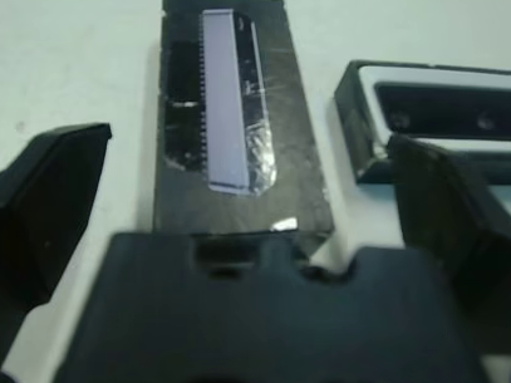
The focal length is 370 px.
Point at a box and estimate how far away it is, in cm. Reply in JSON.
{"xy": [237, 162], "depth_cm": 12.1}
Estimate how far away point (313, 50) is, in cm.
20.0
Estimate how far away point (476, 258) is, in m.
0.073
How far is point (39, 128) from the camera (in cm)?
15.4
